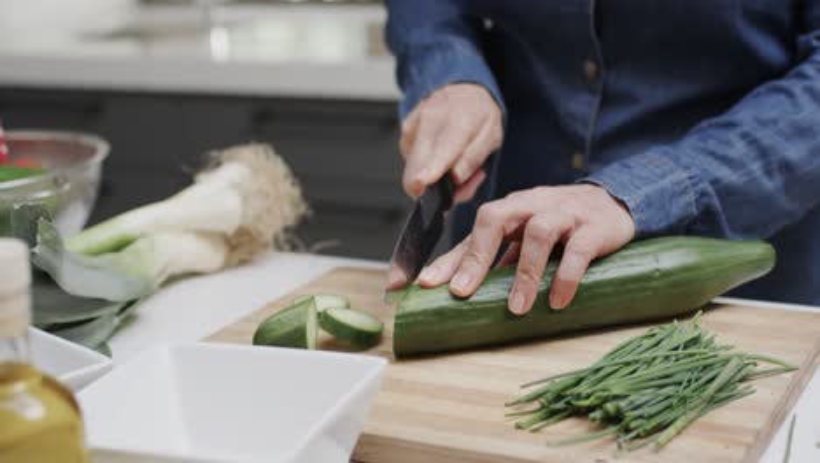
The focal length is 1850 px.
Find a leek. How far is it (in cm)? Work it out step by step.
Location: (214, 207)
Endpoints: (67, 244), (298, 186)
Size in pixels = sqrt((298 - 67)^2 + (244 - 186)^2) = 238 px
Real size: about 19.4 cm
Depth = focal length * real size / size in pixels = 1850 * 19.4 / 238 = 150.8 cm
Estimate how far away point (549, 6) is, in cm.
153.5
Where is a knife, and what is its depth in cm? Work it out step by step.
Location: (421, 232)
Endpoints: (395, 288), (449, 176)
Size in pixels = sqrt((449 - 395)^2 + (288 - 176)^2) = 124 px
Real size: about 9.4 cm
Depth = focal length * real size / size in pixels = 1850 * 9.4 / 124 = 140.2 cm
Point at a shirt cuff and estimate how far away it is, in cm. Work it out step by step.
Location: (650, 192)
Endpoints: (605, 167), (694, 216)
Size in pixels = sqrt((694 - 605)^2 + (216 - 167)^2) = 102 px
Real size: about 7.6 cm
Depth = focal length * real size / size in pixels = 1850 * 7.6 / 102 = 137.8 cm
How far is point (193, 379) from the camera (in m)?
1.117
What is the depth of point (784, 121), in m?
1.403
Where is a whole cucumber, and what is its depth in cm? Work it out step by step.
Location: (593, 304)
Endpoints: (396, 332), (771, 258)
Size in pixels = sqrt((771 - 396)^2 + (332 - 258)^2) = 382 px
Real size: about 27.4 cm
Depth = focal length * real size / size in pixels = 1850 * 27.4 / 382 = 132.7 cm
